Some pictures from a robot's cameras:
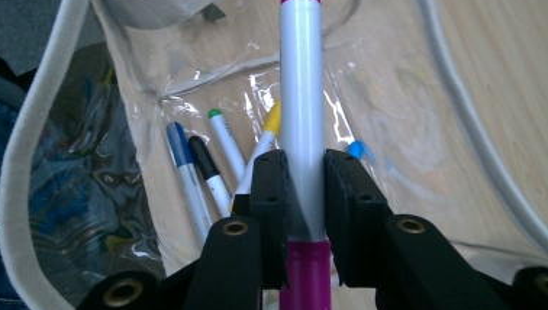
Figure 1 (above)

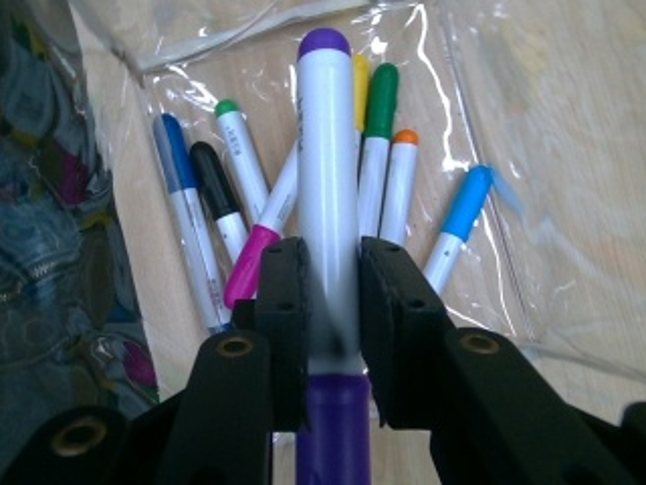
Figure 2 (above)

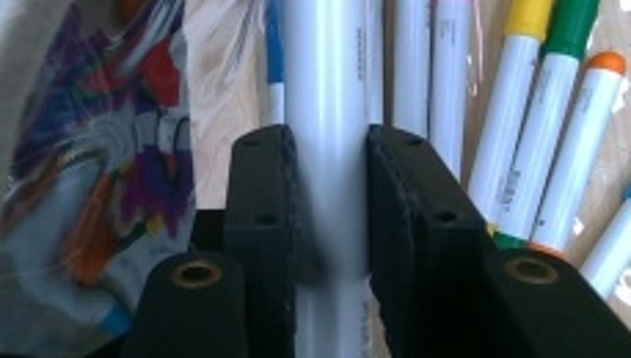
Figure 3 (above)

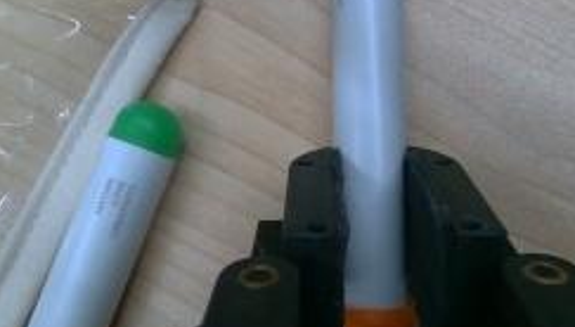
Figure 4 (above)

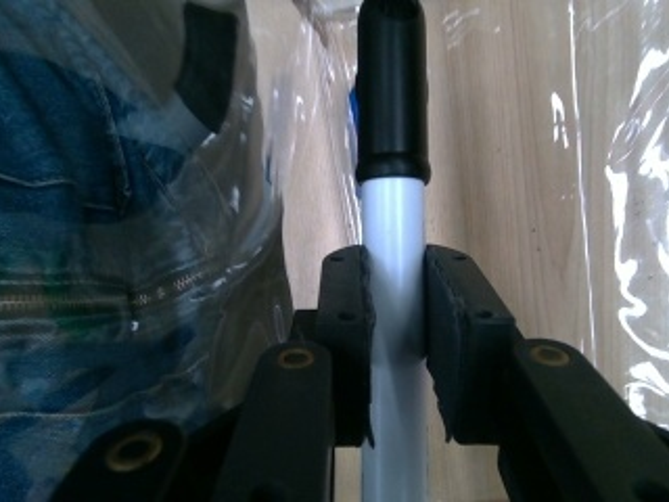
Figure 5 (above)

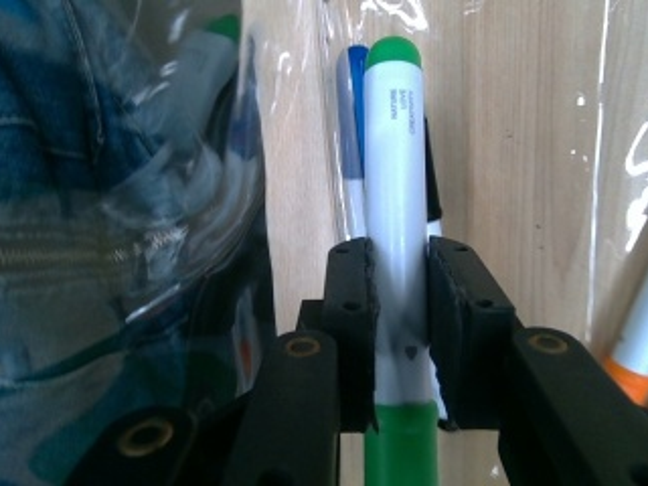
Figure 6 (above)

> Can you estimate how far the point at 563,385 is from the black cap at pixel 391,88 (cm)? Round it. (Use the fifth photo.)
Around 8 cm, point to point.
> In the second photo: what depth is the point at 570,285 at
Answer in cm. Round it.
Its depth is about 29 cm.
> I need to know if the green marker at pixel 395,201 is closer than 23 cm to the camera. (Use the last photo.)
yes
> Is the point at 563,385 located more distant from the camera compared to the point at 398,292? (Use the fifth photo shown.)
no
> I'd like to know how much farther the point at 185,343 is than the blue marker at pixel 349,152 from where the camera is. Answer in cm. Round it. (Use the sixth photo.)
Roughly 8 cm farther from the camera.
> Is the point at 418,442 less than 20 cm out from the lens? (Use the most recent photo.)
yes
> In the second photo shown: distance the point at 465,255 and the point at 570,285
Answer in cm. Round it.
About 7 cm apart.
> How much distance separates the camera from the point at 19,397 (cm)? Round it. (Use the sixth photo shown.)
19 cm.
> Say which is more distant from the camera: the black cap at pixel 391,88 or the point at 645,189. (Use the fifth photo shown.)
The farther one is the point at 645,189.
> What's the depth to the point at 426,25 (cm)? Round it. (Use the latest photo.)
Depth: 16 cm.
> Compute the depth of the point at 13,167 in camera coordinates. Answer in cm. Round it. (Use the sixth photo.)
It's roughly 18 cm from the lens.
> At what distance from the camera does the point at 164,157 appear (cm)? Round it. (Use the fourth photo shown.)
The depth is 11 cm.
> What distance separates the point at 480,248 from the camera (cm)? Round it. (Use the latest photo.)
Approximately 17 cm.
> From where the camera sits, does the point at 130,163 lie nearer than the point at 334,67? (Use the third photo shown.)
no
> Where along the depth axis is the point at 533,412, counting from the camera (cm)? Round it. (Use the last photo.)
Looks like 6 cm.
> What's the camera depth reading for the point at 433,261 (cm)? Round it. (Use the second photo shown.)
I'd say 26 cm.
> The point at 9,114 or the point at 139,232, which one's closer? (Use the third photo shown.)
It's the point at 9,114.
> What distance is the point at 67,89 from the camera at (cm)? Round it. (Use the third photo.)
It's about 27 cm away.
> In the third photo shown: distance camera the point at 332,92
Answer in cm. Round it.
Roughly 10 cm.
